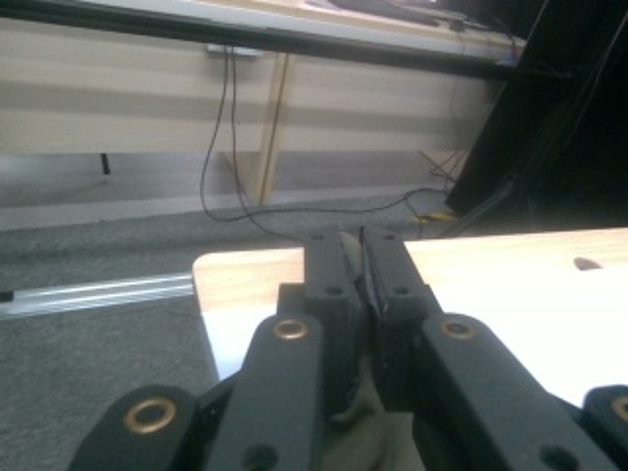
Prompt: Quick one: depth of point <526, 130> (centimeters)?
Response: Roughly 152.2 cm from the viewpoint.

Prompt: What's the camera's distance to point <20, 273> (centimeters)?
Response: Estimated at 115.3 cm.

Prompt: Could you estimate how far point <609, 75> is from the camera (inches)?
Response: The depth is 55.8 in.

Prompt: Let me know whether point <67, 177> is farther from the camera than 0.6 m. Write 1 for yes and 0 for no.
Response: 1

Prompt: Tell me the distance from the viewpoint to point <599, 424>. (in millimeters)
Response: 55 mm or so.

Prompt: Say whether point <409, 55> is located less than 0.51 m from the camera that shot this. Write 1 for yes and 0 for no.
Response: 0

